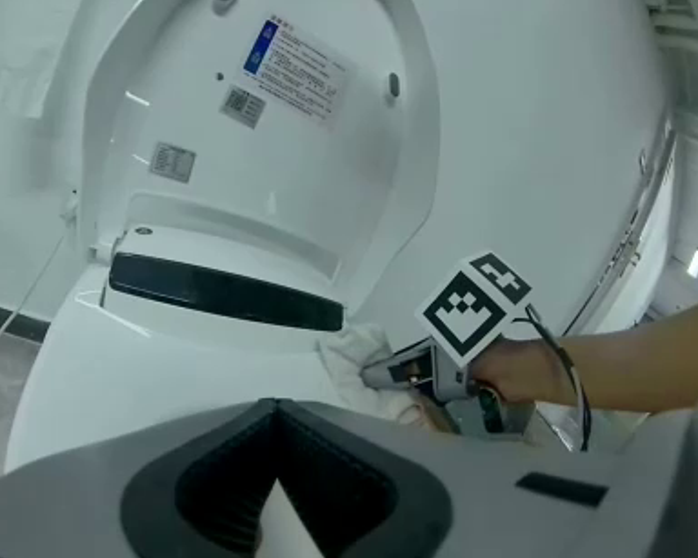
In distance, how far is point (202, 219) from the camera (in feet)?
0.993

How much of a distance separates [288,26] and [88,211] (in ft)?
1.100

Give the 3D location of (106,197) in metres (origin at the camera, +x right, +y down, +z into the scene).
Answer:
(-0.257, -0.092, 0.214)

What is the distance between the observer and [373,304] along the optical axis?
846 mm

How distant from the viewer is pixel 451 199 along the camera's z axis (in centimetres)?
76.3

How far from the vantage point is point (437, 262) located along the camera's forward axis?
0.871 m

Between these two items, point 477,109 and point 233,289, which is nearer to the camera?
point 233,289

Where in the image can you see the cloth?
(357, 355)

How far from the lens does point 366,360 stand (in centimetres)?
33.5

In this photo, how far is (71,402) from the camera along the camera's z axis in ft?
0.428

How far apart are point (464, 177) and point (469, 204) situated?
3.63 inches

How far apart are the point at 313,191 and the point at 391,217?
124 millimetres

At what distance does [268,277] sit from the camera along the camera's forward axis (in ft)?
1.076

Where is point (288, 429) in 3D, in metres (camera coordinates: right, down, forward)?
(-0.020, 0.057, 0.094)

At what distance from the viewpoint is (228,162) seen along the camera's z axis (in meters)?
0.291

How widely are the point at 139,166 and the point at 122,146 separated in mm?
29

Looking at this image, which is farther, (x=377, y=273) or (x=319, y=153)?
(x=377, y=273)

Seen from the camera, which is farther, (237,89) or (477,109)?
(477,109)

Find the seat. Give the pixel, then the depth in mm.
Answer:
(95,388), 153 mm
